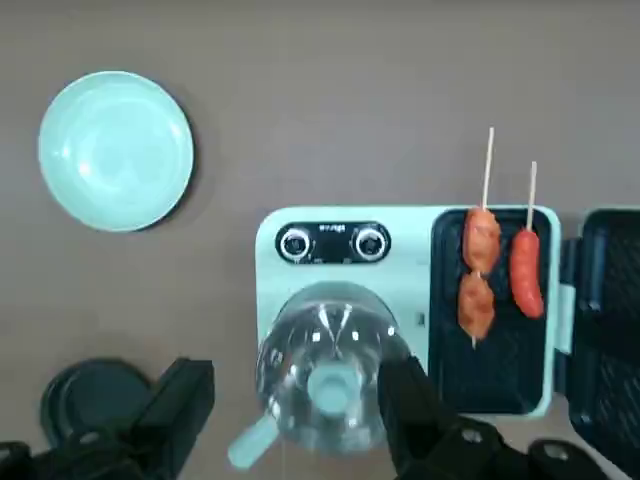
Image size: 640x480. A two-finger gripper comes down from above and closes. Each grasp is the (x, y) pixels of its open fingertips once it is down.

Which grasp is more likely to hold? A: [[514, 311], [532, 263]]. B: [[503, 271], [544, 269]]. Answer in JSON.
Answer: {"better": "B", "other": "finger_hits_object"}

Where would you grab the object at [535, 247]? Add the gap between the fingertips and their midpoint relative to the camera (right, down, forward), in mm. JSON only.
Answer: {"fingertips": [[499, 274], [548, 271]], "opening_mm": 56, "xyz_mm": [230, 33, 439]}

